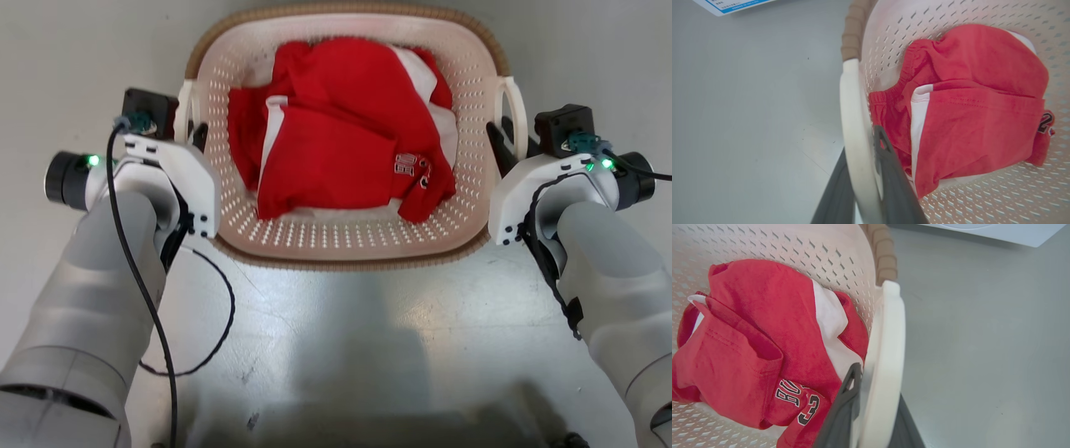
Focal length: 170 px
- more distant: point x=946, y=278 or the red garment at pixel x=756, y=334: point x=946, y=278
- depth to point x=1055, y=311 (centimeters): 21.7
- depth at point x=683, y=426 (centimeters): 15.5
- farther-by point x=1016, y=366 vs point x=791, y=243 (centimeters): 7.7
- point x=1022, y=373 distance from viewpoint (centimeters): 21.7
- the red garment at pixel x=756, y=334 → point x=683, y=426 length (centimeters): 12.4
